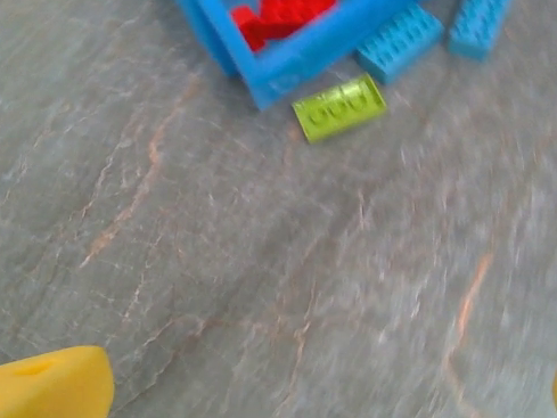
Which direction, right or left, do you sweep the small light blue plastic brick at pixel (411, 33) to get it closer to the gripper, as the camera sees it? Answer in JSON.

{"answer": "left"}

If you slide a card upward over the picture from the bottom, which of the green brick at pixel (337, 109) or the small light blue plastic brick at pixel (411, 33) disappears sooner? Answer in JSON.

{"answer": "the green brick"}

